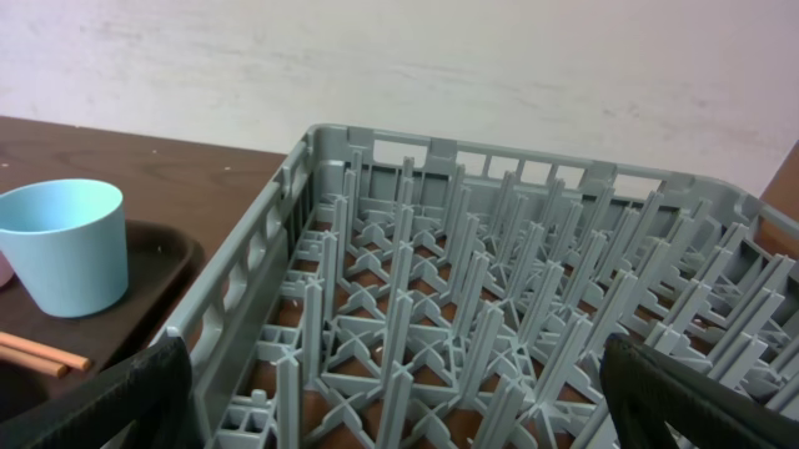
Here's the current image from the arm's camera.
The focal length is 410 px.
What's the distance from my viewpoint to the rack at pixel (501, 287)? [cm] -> roughly 38.0 cm
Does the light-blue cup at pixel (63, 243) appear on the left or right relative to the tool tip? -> left
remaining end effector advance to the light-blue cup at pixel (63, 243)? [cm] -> roughly 15.6 cm
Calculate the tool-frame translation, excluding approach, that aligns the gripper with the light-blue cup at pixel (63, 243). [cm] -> 21.5 cm to the left, 4.9 cm down
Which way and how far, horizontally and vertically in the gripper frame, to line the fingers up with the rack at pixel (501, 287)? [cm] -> 9.7 cm to the right, 14.2 cm down
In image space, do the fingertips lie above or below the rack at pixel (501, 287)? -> below
